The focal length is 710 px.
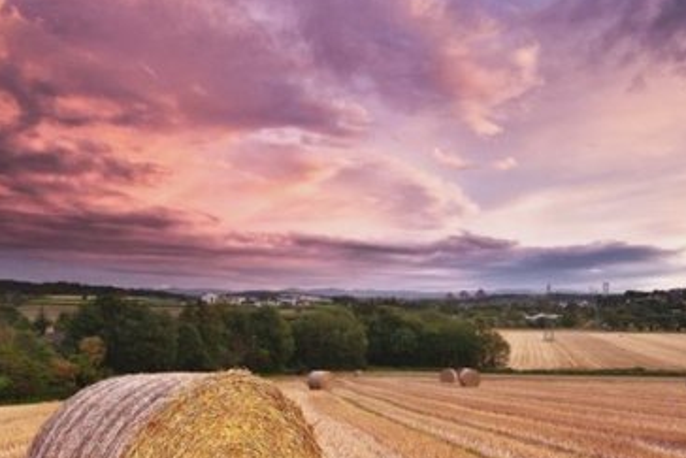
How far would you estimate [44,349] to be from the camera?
5165cm

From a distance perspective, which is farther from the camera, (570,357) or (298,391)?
(570,357)

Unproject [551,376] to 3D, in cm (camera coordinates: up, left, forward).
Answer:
(-1044, -1474, 4890)

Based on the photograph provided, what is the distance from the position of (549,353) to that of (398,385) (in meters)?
26.0

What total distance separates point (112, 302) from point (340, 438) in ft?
167

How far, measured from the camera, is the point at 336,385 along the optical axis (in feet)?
137

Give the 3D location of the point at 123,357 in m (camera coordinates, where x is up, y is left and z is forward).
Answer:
(-10.46, 17.57, 59.05)

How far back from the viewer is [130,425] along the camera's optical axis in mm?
5305

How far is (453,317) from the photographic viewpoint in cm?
7051

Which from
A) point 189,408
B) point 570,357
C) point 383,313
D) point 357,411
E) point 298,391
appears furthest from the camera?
point 383,313

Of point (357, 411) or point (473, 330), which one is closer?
point (357, 411)

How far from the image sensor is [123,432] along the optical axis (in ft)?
17.2

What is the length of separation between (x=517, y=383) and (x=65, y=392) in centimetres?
2866

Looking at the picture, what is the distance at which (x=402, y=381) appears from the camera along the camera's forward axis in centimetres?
4449

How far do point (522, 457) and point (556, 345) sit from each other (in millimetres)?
59555

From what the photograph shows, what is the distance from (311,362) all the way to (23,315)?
1287 inches

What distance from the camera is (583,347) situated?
64089mm

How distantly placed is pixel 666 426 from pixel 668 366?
115 feet

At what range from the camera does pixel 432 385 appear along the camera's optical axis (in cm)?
4040

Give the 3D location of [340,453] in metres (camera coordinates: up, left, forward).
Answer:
(-4.01, 0.05, 12.56)

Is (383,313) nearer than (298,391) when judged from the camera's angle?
No

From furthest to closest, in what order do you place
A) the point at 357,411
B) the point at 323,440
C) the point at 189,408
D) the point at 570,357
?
the point at 570,357, the point at 357,411, the point at 323,440, the point at 189,408

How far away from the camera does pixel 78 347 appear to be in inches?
2243
